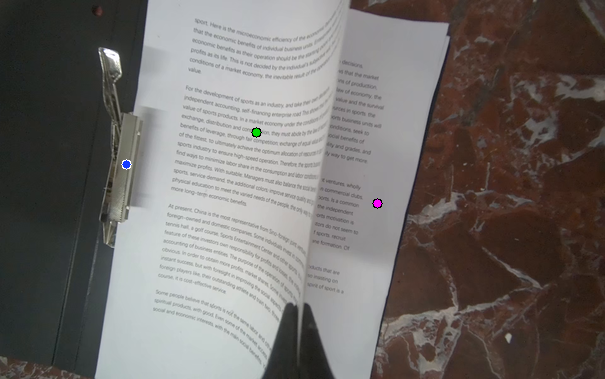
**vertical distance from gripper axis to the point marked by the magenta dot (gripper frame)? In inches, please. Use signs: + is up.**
0.2

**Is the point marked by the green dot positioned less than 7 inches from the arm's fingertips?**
Yes.

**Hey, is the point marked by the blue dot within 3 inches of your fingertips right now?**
No.

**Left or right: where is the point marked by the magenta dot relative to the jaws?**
right

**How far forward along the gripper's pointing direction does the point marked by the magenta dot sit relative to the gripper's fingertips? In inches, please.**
3.2

